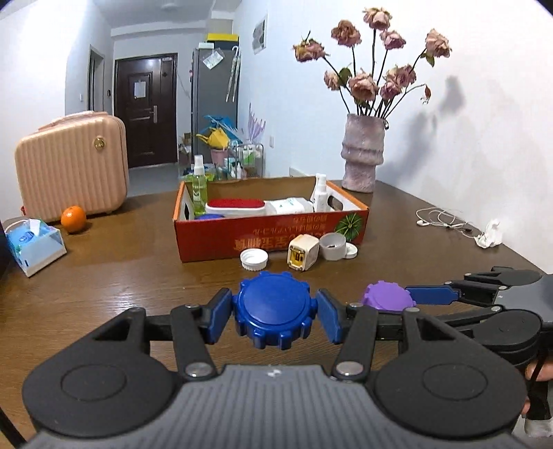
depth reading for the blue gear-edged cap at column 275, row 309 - 13.3 cm
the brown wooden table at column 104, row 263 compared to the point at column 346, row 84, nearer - the brown wooden table at column 104, row 263
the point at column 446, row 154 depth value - 64.7 cm
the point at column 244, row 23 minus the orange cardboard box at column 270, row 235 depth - 186.2 cm
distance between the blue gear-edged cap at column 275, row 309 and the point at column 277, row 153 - 192.5 cm
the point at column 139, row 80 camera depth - 353.4 cm
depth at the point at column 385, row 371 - 5.6 cm
